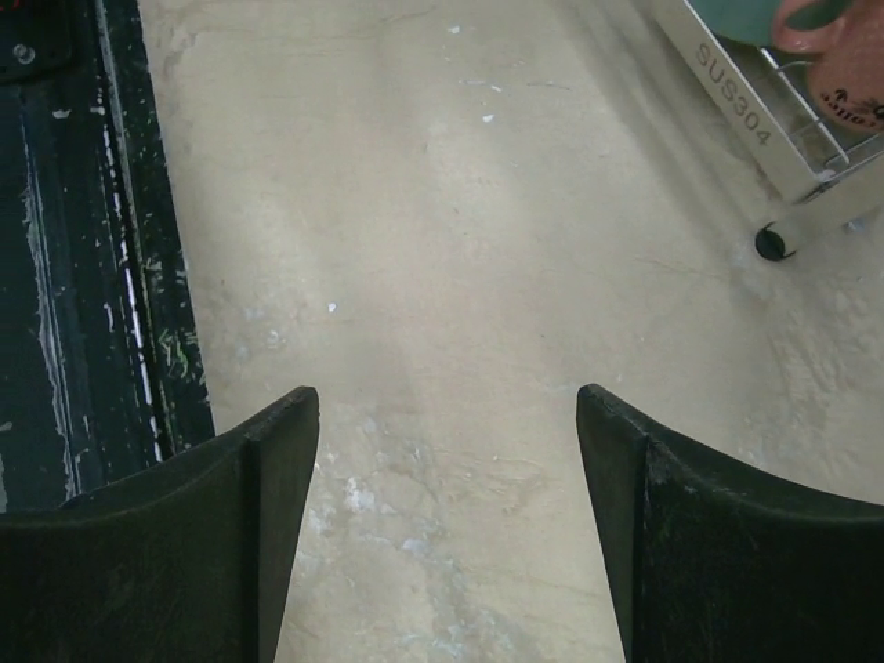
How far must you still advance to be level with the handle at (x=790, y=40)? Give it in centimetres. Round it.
21 cm more.

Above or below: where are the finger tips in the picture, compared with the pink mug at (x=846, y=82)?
In the picture, the finger tips are below the pink mug at (x=846, y=82).

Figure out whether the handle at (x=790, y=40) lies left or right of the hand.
Right, I think.

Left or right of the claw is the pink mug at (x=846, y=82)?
My answer: right.

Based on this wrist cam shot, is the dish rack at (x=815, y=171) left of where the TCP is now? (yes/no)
No.

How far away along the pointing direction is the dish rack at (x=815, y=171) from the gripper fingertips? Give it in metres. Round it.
0.15 m forward.

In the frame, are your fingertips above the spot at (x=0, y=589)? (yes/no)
Yes.

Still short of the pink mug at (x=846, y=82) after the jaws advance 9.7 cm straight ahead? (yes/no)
Yes.

